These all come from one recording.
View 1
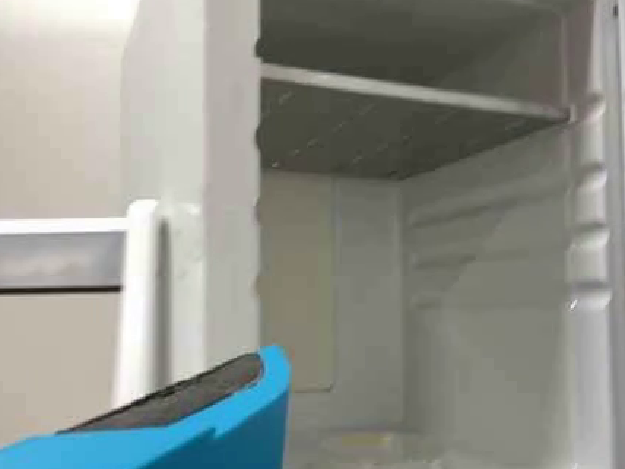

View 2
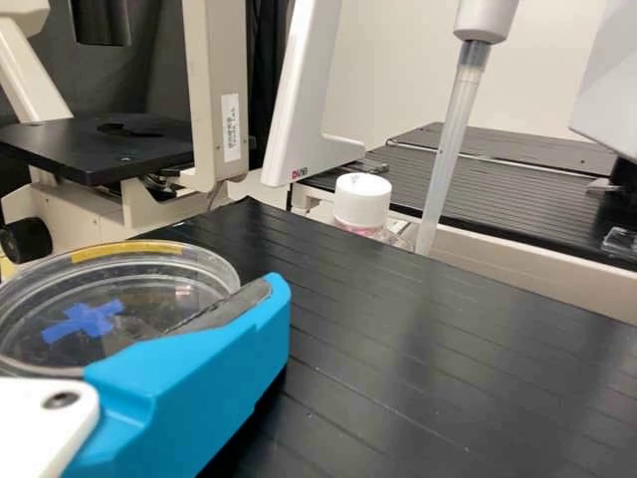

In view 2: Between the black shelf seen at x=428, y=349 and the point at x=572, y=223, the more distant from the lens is the point at x=572, y=223.
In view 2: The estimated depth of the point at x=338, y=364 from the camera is 0.18 metres.
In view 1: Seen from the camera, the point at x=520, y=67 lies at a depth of 0.55 metres.
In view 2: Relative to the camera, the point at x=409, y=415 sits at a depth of 0.16 metres.
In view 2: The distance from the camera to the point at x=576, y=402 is 0.17 metres.
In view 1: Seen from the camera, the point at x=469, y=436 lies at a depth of 0.57 metres.
